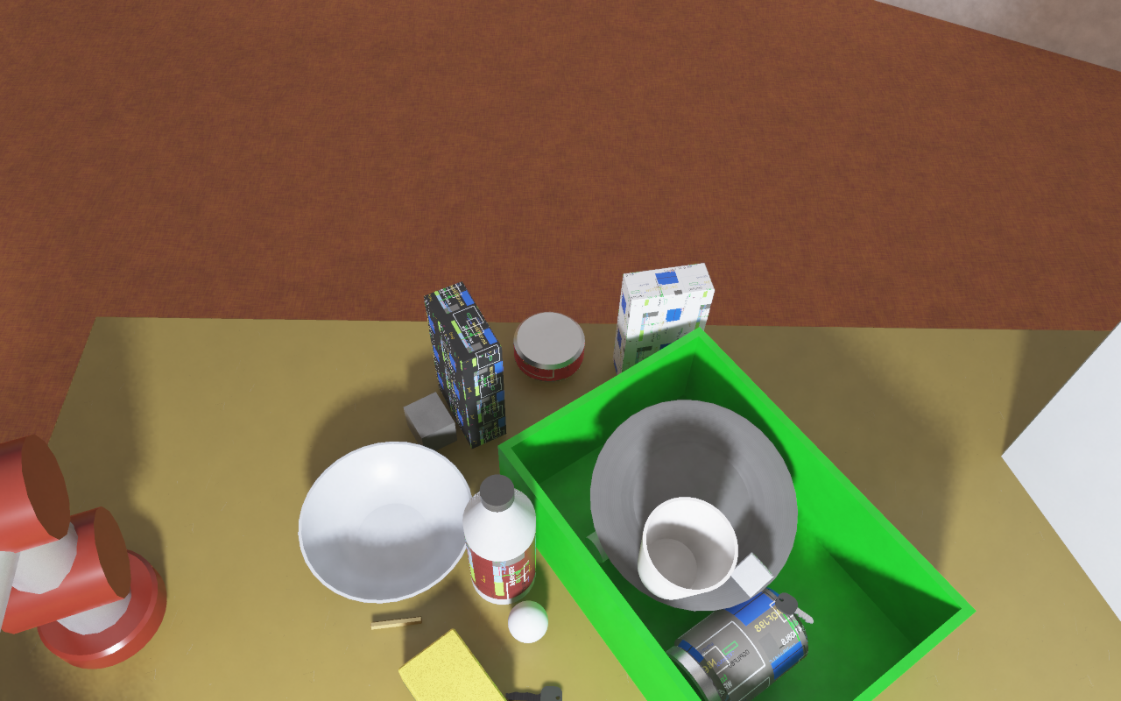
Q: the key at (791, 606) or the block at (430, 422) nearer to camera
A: the key
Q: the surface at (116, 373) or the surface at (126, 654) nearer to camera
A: the surface at (126, 654)
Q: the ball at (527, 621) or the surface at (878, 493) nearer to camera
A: the ball at (527, 621)
